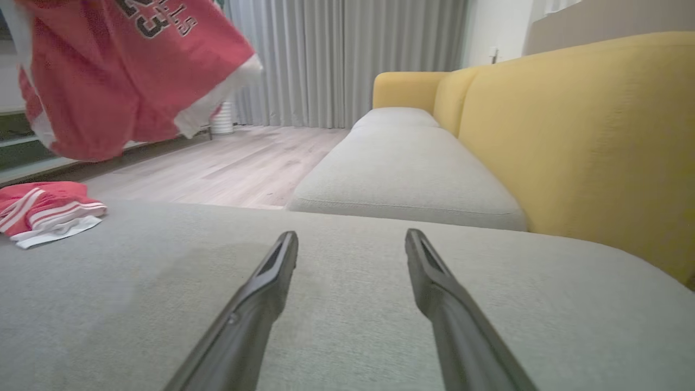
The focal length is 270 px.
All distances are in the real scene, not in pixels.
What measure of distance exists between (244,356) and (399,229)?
35.4cm

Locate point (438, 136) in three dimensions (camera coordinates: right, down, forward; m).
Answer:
(0.402, -0.358, 1.184)

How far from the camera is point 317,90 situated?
3.59m

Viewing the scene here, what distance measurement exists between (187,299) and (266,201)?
1.22 meters

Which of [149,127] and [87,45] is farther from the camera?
[149,127]

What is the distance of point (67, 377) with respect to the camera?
0.19m

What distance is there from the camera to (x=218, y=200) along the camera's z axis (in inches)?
57.67

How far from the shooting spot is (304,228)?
1.293ft

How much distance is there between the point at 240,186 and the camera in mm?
1636

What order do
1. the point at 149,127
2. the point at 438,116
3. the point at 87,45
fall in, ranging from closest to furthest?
the point at 87,45 < the point at 149,127 < the point at 438,116

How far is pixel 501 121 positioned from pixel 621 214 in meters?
0.50

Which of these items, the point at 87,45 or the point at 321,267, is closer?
the point at 87,45

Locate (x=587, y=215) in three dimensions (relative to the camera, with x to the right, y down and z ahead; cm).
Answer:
(45.4, -0.3, 49.1)

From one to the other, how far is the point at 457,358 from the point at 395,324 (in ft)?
0.61

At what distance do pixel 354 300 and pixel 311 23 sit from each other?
12.894 feet

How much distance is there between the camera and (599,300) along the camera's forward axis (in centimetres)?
27.0

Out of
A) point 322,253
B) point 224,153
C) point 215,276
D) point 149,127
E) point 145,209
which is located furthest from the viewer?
point 224,153

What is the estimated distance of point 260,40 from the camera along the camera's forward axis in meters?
3.44

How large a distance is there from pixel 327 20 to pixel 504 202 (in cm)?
359.5

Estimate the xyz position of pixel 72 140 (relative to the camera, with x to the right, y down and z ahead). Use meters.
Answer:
(-0.232, -0.065, 0.215)

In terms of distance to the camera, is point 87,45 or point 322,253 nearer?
point 87,45

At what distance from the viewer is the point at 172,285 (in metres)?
0.28

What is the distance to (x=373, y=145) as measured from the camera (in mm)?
970
